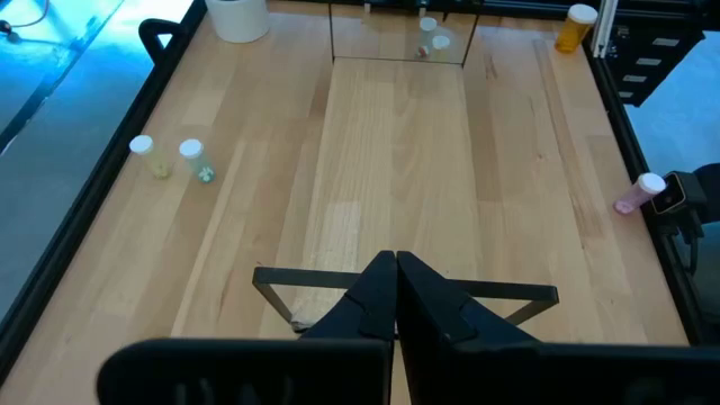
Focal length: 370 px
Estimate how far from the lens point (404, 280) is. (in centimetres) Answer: 8.7 cm from the camera.
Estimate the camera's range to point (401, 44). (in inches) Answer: Around 25.7 in.
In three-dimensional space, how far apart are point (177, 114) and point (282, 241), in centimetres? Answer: Roughly 28.1 cm in a straight line.
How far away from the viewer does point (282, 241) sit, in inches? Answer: I'd estimate 17.6 in.
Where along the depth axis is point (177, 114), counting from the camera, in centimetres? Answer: Maybe 55.2 cm.
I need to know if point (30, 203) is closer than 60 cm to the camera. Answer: no
